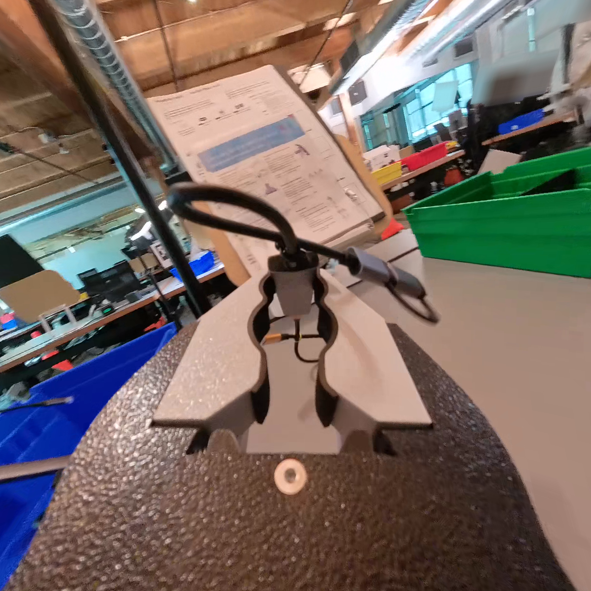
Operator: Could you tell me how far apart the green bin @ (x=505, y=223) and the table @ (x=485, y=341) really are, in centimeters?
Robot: That's roughly 17.4 cm.
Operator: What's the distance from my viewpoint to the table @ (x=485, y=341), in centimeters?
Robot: Approximately 26.6 cm.
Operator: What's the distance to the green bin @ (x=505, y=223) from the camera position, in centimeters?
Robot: Approximately 33.8 cm.
